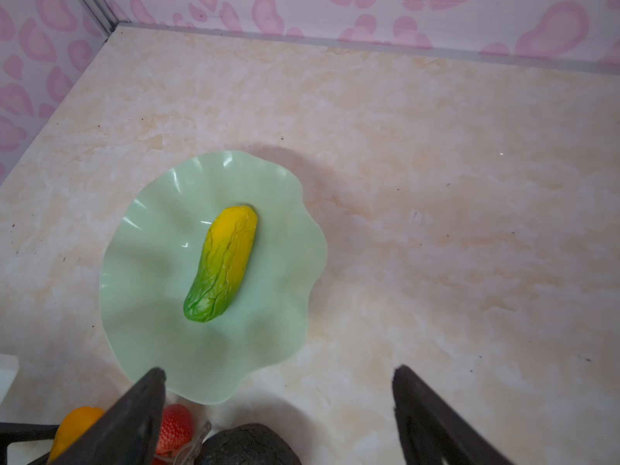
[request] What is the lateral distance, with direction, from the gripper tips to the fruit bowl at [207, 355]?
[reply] The left/right gap between the gripper fingers and the fruit bowl measures 6.3 cm to the left.
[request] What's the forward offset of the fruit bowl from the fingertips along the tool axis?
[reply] The gripper's remaining advance to be level with the fruit bowl is 11.0 cm.
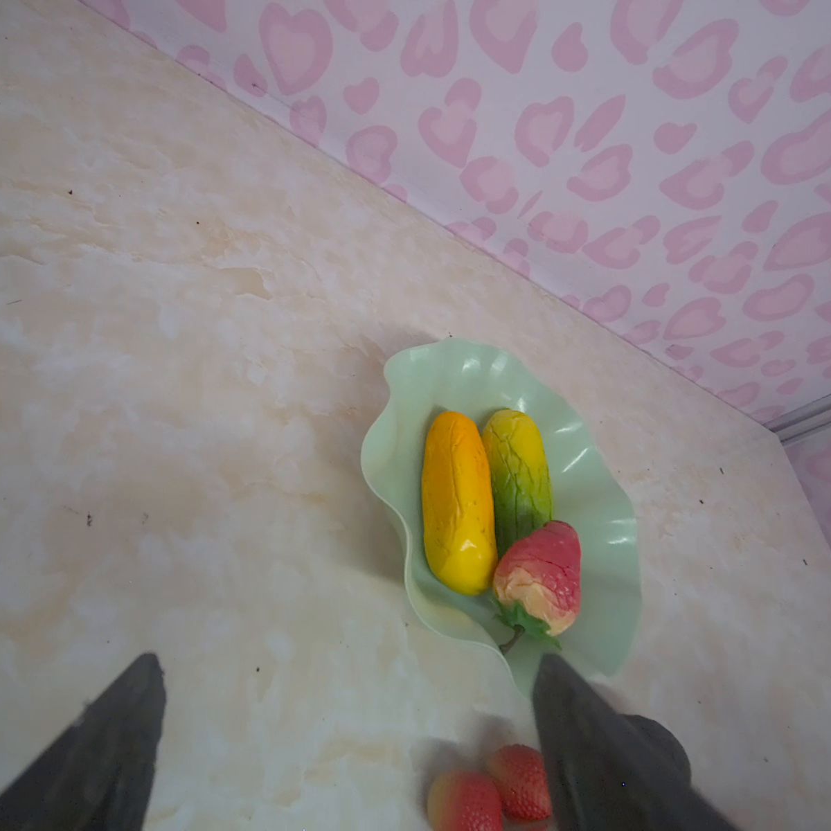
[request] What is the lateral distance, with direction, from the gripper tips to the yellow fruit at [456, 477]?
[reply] The left/right gap between the gripper fingers and the yellow fruit at [456, 477] measures 7.6 cm to the right.
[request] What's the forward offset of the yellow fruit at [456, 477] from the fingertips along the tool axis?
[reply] The gripper's remaining advance to be level with the yellow fruit at [456, 477] is 19.8 cm.
